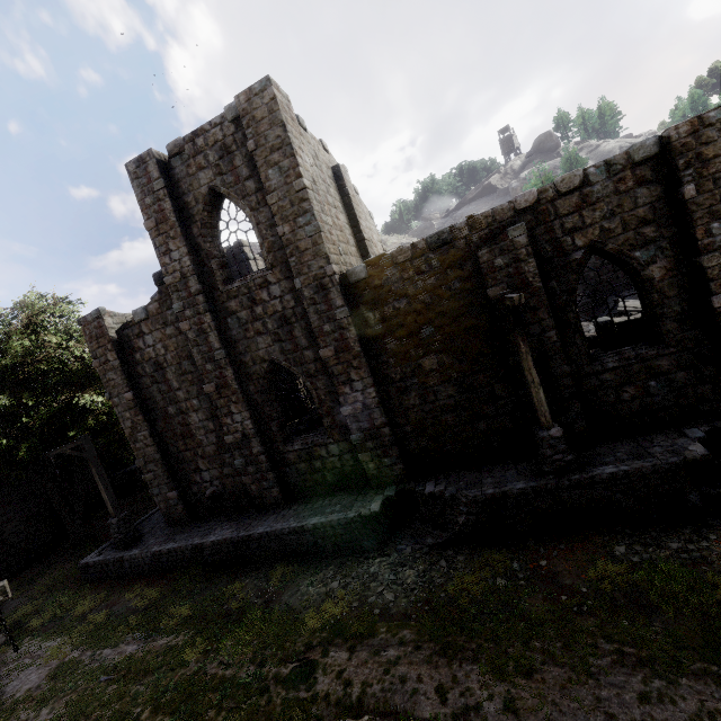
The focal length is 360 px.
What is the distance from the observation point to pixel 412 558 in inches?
383

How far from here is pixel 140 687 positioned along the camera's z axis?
8.28 metres

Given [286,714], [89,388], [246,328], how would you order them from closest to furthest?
[286,714], [246,328], [89,388]

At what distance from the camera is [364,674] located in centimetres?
691

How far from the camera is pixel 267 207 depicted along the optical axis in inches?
452

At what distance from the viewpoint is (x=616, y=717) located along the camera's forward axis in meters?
5.11

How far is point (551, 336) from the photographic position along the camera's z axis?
9.66 m

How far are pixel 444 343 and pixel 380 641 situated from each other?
745 centimetres

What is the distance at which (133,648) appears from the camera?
9.58 meters

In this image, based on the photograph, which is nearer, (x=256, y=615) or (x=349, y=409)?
(x=256, y=615)

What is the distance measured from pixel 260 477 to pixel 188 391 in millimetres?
4243

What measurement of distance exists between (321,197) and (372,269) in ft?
10.4

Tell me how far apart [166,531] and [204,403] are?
5.89m

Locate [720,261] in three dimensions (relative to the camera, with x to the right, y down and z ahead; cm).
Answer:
(833, -228, 834)

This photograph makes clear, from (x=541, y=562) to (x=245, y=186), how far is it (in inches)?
523

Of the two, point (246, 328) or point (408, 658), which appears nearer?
point (408, 658)

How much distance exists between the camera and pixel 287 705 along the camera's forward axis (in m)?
6.77

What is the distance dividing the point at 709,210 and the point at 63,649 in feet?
66.4

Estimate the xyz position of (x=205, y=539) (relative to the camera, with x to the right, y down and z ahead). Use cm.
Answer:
(-535, 617, 1245)

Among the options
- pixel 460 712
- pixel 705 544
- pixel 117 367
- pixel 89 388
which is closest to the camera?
pixel 460 712

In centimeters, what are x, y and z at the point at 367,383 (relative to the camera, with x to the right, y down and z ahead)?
(23, 72, 1130)

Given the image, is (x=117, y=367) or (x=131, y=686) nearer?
(x=131, y=686)

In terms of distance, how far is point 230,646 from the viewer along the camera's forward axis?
28.3 feet
